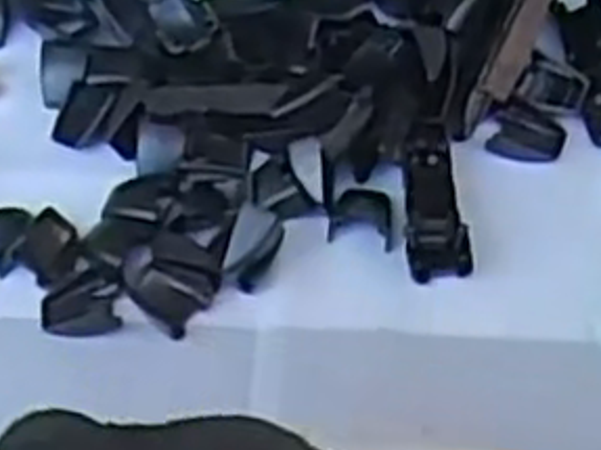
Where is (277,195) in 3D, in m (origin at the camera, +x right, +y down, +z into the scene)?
(-0.007, -0.009, 0.429)

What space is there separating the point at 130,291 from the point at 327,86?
0.09m

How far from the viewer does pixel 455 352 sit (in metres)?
0.41

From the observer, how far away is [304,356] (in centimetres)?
41.0

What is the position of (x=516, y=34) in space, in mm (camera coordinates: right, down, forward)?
(69, -62, 452)

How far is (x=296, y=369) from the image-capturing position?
16.01 inches

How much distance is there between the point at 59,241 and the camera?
0.43m

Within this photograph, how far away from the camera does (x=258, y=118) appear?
17.26 inches

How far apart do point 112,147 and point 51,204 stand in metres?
0.03

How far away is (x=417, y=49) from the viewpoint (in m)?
0.45

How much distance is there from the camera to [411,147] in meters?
0.43

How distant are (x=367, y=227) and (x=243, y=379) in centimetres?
6.2

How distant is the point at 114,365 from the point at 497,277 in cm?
11.6

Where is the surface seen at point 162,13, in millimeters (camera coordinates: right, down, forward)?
(-47, -71, 466)

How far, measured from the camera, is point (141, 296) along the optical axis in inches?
16.31

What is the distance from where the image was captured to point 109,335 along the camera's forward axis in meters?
0.41
